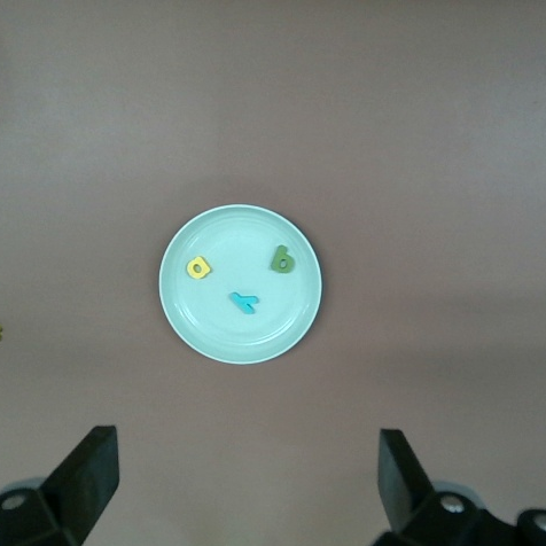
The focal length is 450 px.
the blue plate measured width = 19.7 cm
